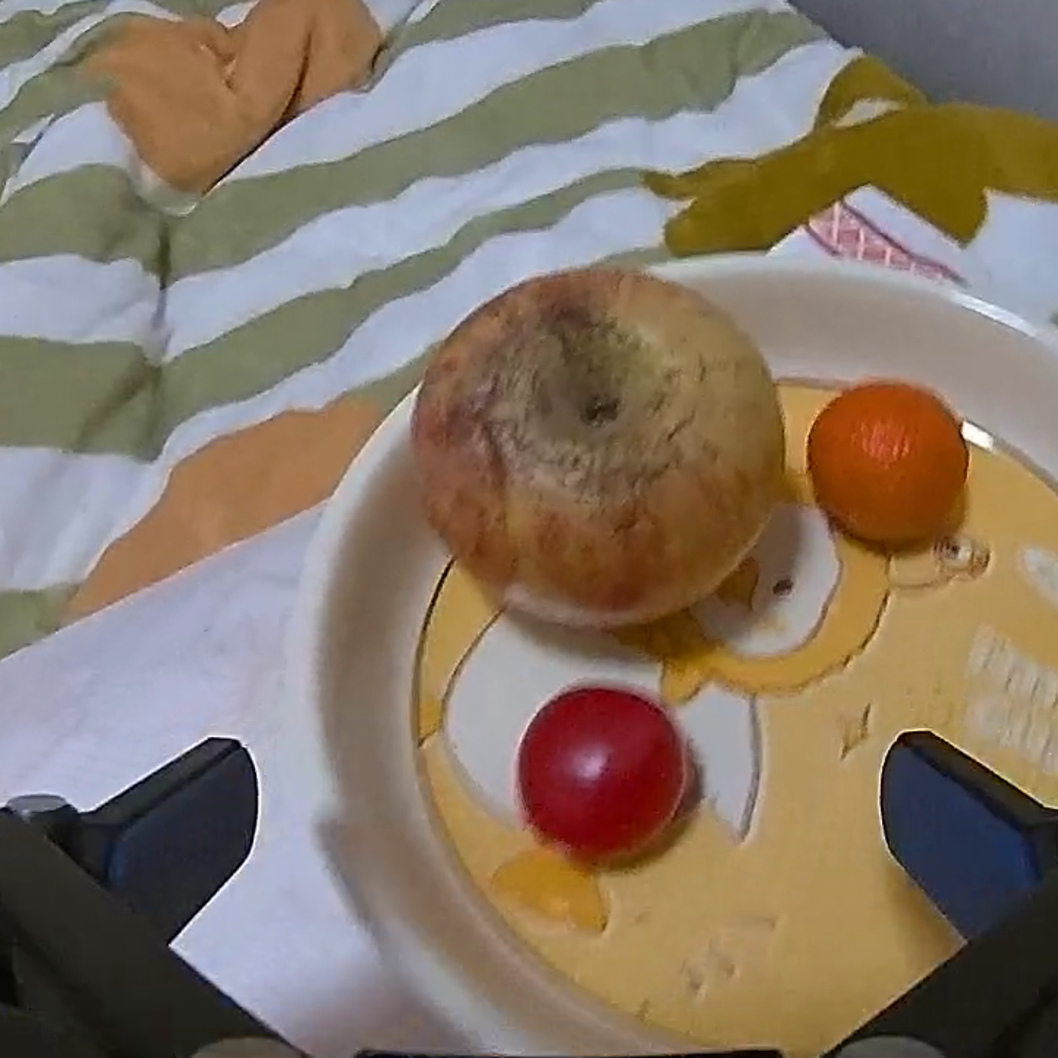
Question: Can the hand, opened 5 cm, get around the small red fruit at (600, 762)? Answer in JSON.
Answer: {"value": true}

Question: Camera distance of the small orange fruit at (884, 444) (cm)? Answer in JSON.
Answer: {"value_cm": 23}

